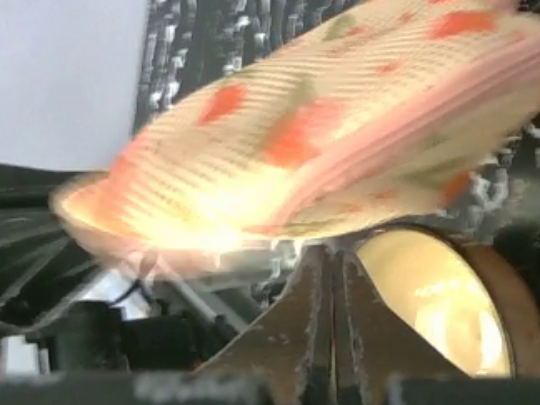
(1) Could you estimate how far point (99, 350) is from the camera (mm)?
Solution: 560 millimeters.
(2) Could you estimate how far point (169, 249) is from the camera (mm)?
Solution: 197 millimeters.
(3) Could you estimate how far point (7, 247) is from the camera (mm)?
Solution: 243 millimeters.
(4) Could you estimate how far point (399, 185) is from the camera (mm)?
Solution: 201 millimeters.
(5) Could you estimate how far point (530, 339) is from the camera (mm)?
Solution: 280 millimeters.
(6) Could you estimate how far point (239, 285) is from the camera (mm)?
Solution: 589 millimeters.
